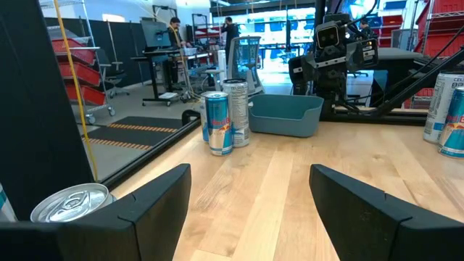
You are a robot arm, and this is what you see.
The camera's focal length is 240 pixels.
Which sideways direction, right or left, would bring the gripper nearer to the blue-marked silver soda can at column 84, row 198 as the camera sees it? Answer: left
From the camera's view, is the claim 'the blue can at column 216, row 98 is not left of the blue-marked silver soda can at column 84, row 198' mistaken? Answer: no
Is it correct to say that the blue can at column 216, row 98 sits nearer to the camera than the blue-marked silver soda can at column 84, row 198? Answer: no
